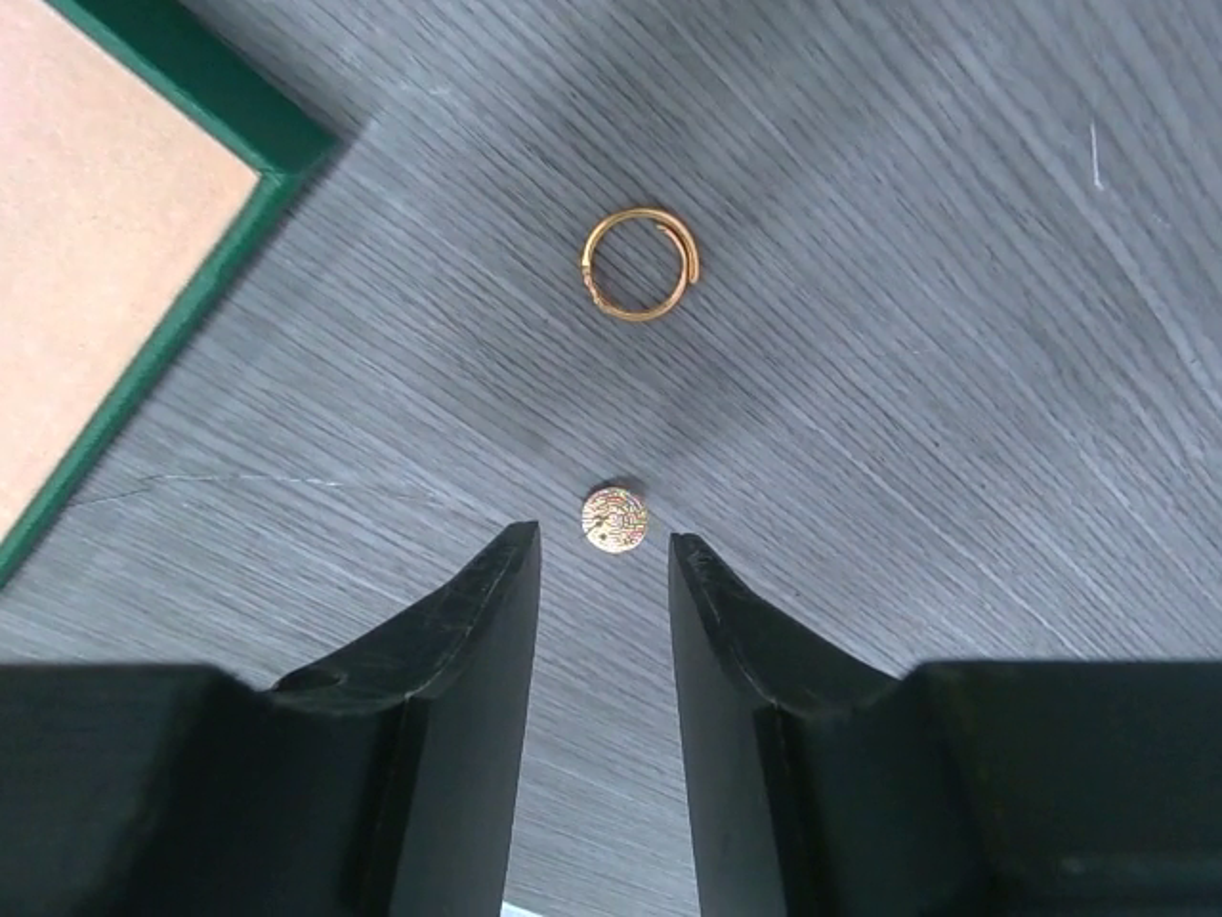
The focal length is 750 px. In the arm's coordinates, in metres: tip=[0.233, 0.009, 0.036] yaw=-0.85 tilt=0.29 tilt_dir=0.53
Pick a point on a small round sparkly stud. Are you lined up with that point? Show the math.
Small round sparkly stud: at (613, 514)
Spot straight below the gripper: (595, 476)
Error right in the image ≈ 0.003 m
Error up in the image ≈ -0.007 m
Image right, in the arm's axes = (cos(yaw), sin(yaw)) = (cos(-0.85), sin(-0.85)) = (0.660, -0.751)
Image up, in the arm's axes = (-sin(yaw), cos(yaw)) = (0.751, 0.660)
Move = error right × image right + error up × image up = 0.003 × (0.660, -0.751) + (-0.007) × (0.751, 0.660) = (-0.003, -0.007) m
Goal = tip + move = (0.233, 0.009) + (-0.003, -0.007) = (0.230, 0.002) m
Length of the move = √((-0.003)² + (-0.007)²) = 0.008 m
Lined up (within 0.02 m)? 0.008 < 0.02, so yes
